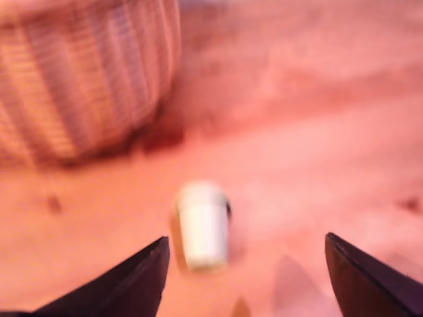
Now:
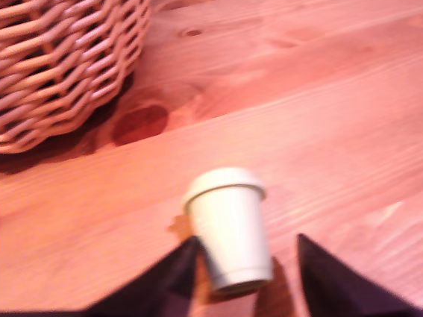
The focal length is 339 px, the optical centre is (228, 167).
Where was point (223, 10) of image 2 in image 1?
[240, 54]
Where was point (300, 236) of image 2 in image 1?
on the gripper
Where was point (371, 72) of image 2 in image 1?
[344, 116]
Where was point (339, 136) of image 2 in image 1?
[307, 165]
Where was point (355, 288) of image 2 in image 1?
on the gripper
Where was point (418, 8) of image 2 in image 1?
[400, 62]
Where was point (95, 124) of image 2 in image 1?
[134, 141]
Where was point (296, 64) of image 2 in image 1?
[288, 105]
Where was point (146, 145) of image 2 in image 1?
[168, 159]
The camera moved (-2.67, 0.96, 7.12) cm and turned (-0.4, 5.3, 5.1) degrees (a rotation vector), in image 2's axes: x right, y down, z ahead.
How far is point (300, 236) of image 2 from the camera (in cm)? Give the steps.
Same point in image 1: it moves with the camera, so can't triangulate
Estimated depth ~ 12.7 cm
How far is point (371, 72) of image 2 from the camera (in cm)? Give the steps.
Same point in image 1: (344, 116)
Lens distortion: small
Without the rotation = (344, 116) rotated by (0.4, -5.3, -5.1) degrees = (305, 106)
Shift in x = 305 - 371 = -66 px
Pixels from centre = 305 - 228 = 77 px
Depth = (focal length * move right - pixels from centre * move ahead) / shift = (339 * (-2.67) - 77 * 7.12) / (-66) = (-905.13 - 548.24) / (-66) = -1453.37 / (-66) = 22.0 cm
